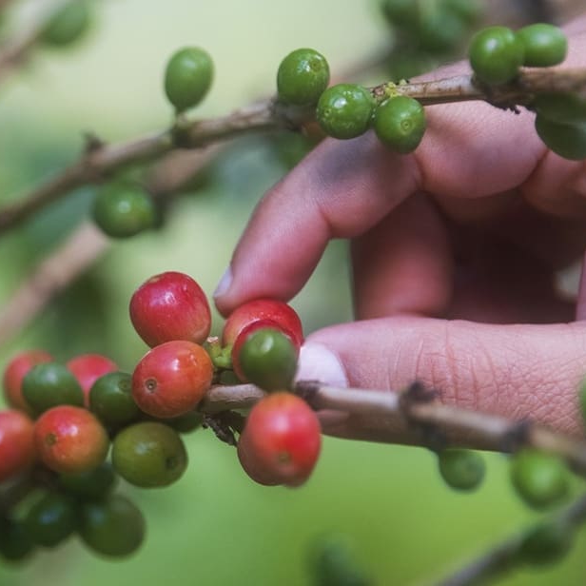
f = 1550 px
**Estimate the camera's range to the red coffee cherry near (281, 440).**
around 25.5 cm

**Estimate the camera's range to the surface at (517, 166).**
around 32.2 cm

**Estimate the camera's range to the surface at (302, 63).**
around 29.2 cm

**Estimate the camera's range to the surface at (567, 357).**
around 30.4 cm

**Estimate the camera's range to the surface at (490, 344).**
around 30.7 cm

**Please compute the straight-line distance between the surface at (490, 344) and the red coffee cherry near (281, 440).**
around 7.0 cm

